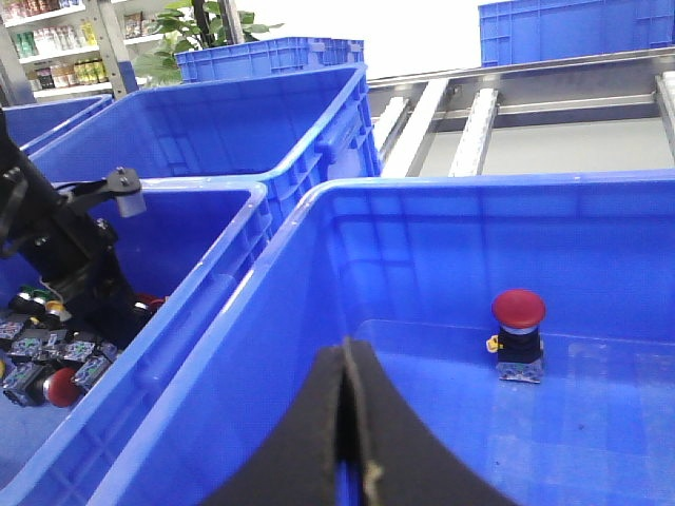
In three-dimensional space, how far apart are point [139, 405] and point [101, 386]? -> 31 mm
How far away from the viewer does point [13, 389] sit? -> 521 mm
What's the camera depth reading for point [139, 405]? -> 319 mm
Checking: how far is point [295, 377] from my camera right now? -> 393 mm
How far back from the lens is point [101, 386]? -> 298 mm
